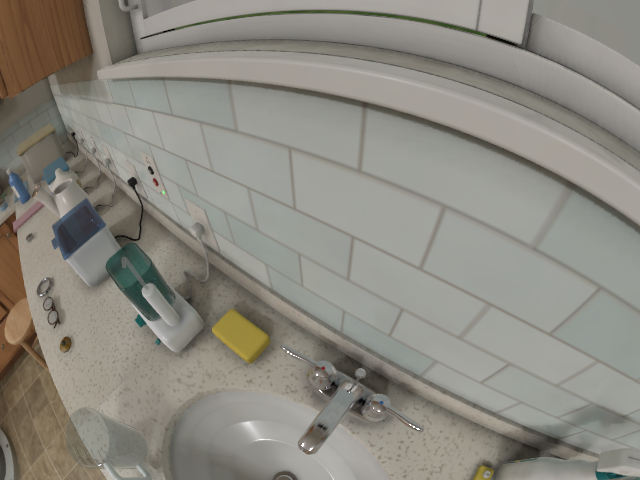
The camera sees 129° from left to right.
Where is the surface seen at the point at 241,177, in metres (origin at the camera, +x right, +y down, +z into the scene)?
(-0.098, -0.078, 0.339)

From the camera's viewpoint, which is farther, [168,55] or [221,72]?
[168,55]

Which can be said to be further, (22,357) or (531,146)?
(22,357)

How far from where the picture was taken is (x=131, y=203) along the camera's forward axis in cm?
80.0

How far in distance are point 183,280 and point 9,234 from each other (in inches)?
55.52

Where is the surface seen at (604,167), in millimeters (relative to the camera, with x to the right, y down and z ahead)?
(142, -36, 87)

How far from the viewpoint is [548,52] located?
137mm

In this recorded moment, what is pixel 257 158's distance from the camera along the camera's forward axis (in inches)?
11.66

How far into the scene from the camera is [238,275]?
21.82 inches

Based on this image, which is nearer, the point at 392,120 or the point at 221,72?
the point at 392,120

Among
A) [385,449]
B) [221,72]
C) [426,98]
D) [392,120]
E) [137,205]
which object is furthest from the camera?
[137,205]

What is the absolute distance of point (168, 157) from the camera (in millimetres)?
441

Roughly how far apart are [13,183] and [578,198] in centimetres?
179.1

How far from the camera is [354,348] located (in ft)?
1.451

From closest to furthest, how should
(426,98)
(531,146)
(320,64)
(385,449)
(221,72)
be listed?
(531,146)
(426,98)
(320,64)
(221,72)
(385,449)

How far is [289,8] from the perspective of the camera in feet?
0.703

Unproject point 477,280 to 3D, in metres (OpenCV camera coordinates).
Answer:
(0.137, 0.035, 0.219)

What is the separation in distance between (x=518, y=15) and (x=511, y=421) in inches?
20.57

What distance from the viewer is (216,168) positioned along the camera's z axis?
14.26 inches

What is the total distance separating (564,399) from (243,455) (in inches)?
22.88

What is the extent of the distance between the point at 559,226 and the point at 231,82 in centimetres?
30.7

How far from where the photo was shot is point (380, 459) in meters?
0.352

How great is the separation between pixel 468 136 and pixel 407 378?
383mm
